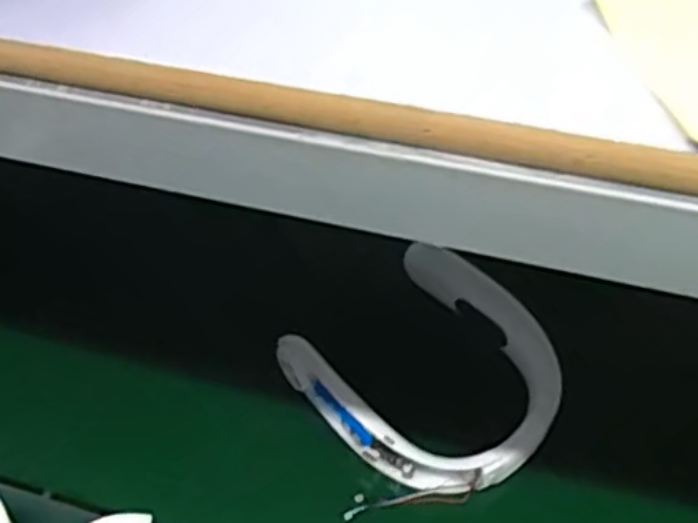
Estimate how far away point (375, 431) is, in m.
0.65
